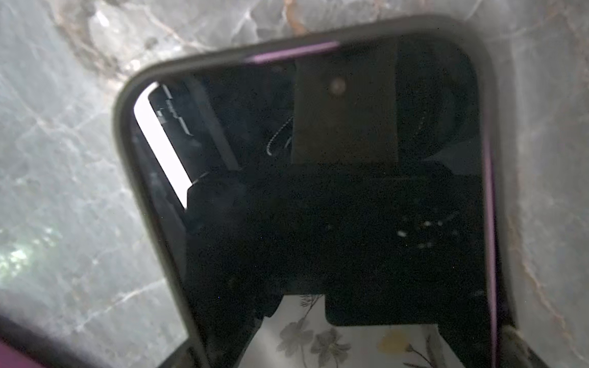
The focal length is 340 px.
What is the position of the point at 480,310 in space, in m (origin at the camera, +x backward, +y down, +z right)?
(-0.087, 0.031, 0.049)

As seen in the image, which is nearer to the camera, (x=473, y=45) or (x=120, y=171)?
(x=473, y=45)

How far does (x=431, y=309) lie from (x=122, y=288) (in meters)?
0.08

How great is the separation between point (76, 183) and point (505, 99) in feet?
0.34

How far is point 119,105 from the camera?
0.280ft

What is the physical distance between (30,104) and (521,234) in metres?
0.12

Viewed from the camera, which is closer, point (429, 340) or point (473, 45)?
point (473, 45)

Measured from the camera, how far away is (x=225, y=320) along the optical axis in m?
0.10

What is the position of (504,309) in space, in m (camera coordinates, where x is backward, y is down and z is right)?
(-0.089, 0.032, 0.057)

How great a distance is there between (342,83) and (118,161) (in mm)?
57

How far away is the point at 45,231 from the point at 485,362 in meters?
0.12

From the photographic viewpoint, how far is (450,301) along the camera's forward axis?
87 millimetres

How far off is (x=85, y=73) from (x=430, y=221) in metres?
0.09

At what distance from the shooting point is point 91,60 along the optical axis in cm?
8.3

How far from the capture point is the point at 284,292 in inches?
3.60

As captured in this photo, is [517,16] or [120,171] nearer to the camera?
[517,16]

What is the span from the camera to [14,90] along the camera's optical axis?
0.09 m

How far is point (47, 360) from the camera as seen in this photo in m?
0.12

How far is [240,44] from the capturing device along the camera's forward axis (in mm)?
76

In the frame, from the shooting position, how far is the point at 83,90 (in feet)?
0.28

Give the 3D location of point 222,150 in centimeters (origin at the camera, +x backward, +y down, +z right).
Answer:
(-8.4, -0.8, -1.6)
